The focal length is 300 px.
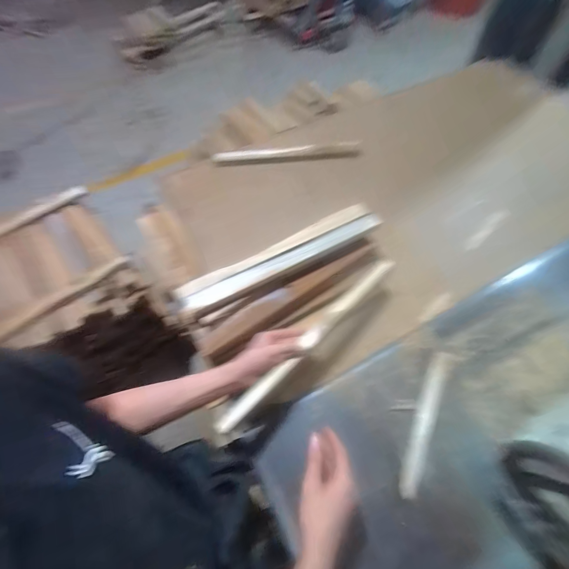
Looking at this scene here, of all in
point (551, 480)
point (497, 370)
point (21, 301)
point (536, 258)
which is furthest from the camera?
point (21, 301)

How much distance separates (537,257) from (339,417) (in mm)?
663

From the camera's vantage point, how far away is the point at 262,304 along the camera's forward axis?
2.160 feet

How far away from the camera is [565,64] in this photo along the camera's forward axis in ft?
4.240

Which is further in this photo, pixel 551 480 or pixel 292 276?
pixel 292 276

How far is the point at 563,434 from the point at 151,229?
1.025 meters

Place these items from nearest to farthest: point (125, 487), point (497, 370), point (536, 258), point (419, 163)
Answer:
point (125, 487)
point (497, 370)
point (536, 258)
point (419, 163)

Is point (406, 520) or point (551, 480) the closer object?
point (551, 480)

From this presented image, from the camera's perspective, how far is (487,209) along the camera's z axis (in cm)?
86.7

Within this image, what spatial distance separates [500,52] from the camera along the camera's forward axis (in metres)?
1.456

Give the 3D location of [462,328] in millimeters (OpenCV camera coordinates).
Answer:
(392, 98, 656)

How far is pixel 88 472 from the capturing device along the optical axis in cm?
21.2

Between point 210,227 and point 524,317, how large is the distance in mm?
903

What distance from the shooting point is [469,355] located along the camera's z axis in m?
0.632

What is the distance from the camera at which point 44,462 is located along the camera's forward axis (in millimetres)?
195

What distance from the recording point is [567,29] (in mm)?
1240

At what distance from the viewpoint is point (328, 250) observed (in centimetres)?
67.7

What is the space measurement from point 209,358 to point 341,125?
955mm

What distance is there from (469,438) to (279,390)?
36.8 cm

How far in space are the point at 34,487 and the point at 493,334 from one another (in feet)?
2.523

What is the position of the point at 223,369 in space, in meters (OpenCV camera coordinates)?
(-0.101, 0.140, 0.492)

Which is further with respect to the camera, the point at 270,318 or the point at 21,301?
the point at 21,301

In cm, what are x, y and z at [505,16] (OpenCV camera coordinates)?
(106.1, -128.9, 142.6)
